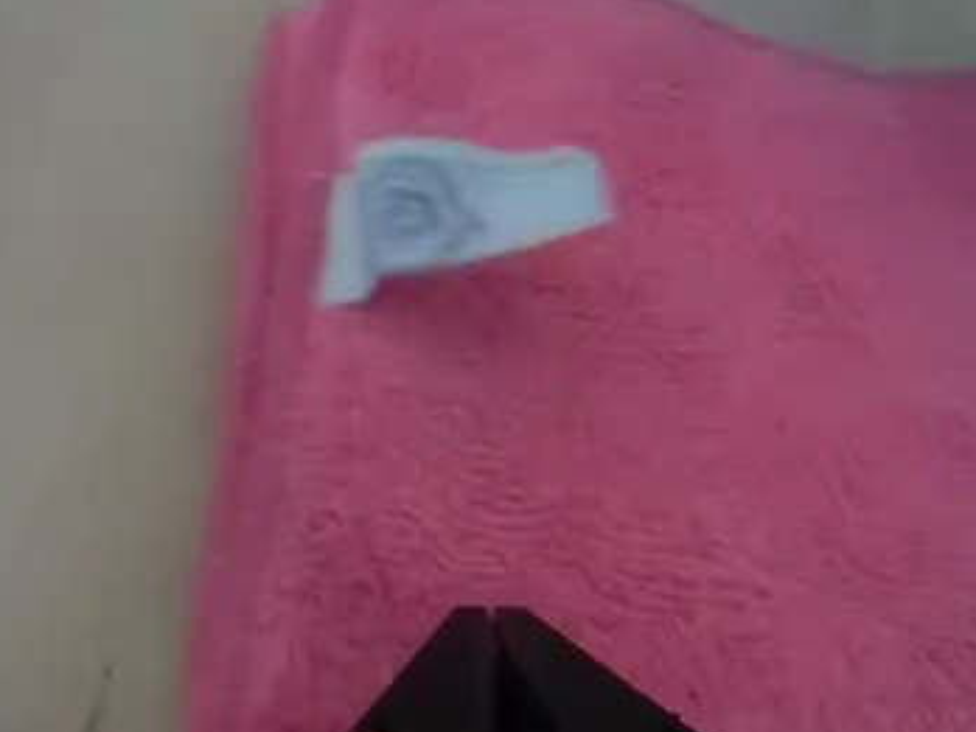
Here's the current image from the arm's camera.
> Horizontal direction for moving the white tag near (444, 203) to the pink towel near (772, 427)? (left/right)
Right
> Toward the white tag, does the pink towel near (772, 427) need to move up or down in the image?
Up
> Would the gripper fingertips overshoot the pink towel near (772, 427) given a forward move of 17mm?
No
